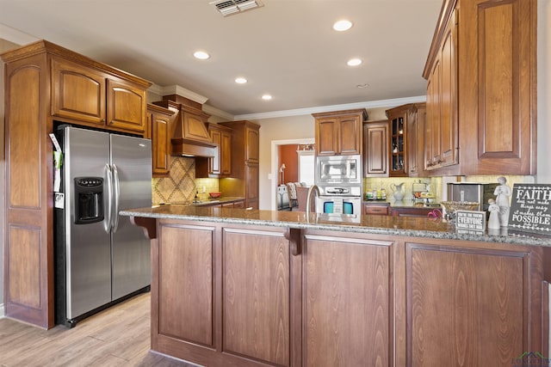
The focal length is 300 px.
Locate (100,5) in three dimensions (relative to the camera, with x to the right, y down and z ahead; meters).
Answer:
(-1.40, -1.42, 2.39)

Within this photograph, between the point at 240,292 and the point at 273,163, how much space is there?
447 cm

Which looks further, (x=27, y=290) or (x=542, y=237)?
(x=27, y=290)

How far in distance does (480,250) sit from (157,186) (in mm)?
4107

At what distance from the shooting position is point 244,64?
365cm

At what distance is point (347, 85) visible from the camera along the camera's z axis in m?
4.46

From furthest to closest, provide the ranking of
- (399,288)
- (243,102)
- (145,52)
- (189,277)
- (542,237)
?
(243,102), (145,52), (189,277), (399,288), (542,237)

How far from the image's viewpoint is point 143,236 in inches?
131

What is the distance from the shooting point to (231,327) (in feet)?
6.41

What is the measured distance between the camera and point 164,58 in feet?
11.3

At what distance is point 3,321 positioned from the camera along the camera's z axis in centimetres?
275

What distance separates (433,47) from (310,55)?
58.2 inches

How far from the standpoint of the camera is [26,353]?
2.24 m

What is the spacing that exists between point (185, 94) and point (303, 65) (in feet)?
6.48

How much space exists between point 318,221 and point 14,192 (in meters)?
2.87

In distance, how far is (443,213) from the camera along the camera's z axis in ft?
5.65

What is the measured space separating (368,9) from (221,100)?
332 centimetres

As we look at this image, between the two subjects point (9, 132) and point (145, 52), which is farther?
point (145, 52)

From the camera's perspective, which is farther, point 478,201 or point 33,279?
point 33,279

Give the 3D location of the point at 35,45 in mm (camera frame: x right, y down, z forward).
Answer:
(-1999, -1155, 2498)

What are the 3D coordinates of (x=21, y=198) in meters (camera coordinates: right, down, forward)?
(-2.32, 0.13, 2.73)

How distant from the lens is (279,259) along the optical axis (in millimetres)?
1821

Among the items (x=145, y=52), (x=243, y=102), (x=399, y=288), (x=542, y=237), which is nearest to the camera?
(x=542, y=237)
